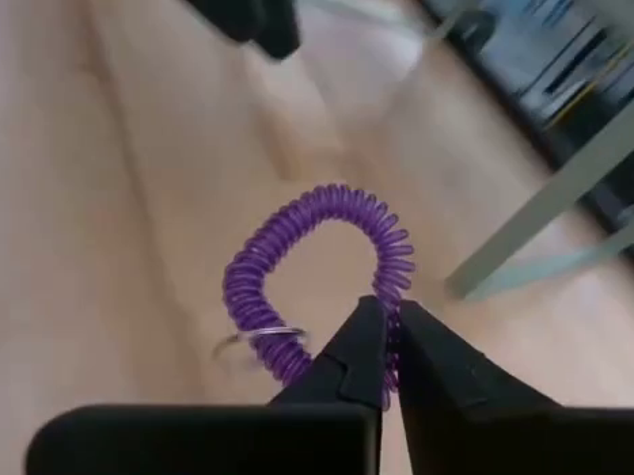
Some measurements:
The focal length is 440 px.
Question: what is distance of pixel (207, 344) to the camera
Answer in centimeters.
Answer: 16.7 centimetres.

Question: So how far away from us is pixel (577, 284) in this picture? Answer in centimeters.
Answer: 31.4 centimetres.

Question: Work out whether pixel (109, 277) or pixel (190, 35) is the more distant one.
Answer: Pixel (190, 35).

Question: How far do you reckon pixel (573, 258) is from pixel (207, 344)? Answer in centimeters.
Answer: 29.8 centimetres.

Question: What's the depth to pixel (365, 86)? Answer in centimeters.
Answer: 35.5 centimetres.

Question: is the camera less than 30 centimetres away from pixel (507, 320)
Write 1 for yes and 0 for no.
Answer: 1

